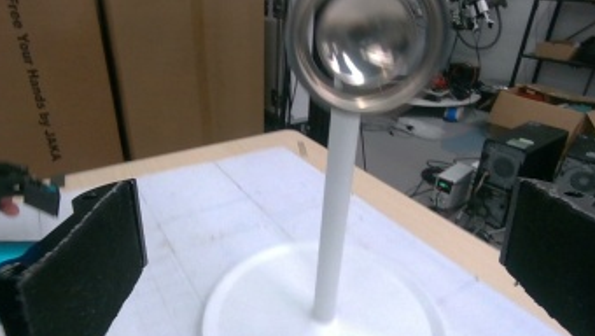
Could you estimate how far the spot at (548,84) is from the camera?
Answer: 288.8 cm
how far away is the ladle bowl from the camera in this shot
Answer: 21.0 cm
